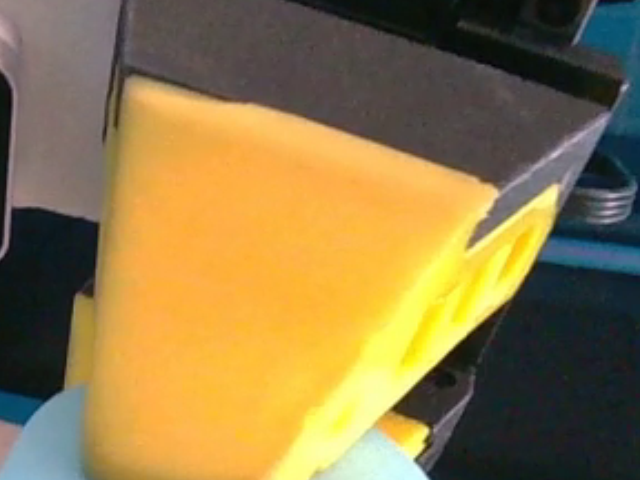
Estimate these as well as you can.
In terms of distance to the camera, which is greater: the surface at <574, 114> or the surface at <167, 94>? The surface at <574, 114>.
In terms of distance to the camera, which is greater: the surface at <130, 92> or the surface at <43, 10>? The surface at <43, 10>.
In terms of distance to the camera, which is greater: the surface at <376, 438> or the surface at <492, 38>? The surface at <492, 38>.
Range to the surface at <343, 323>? 7.0 cm.
